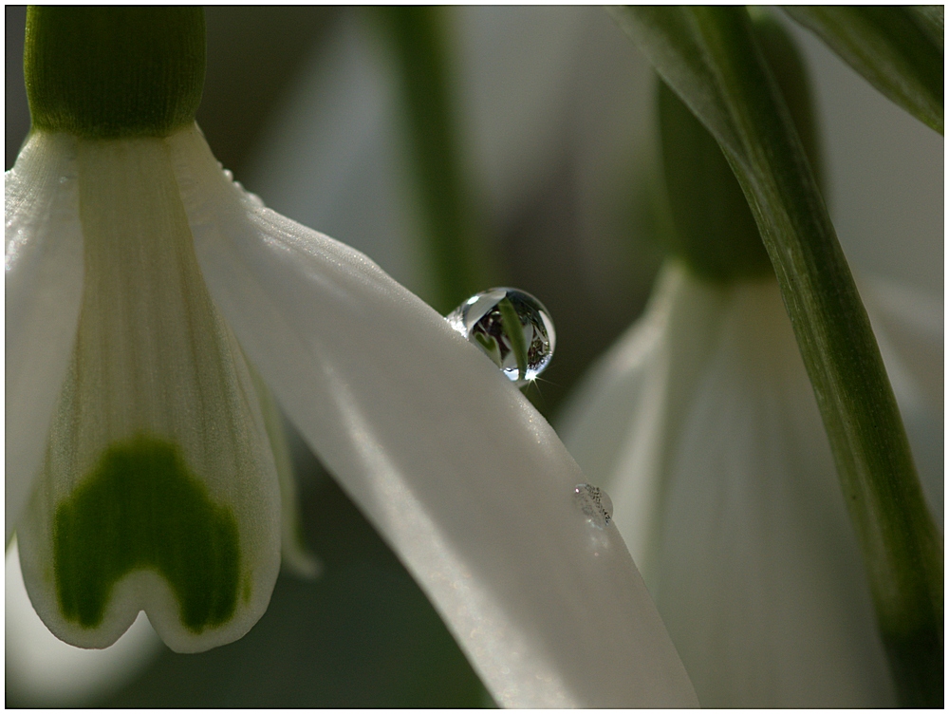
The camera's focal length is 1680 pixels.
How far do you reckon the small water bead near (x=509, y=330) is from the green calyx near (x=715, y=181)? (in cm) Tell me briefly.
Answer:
approx 1.0 centimeters
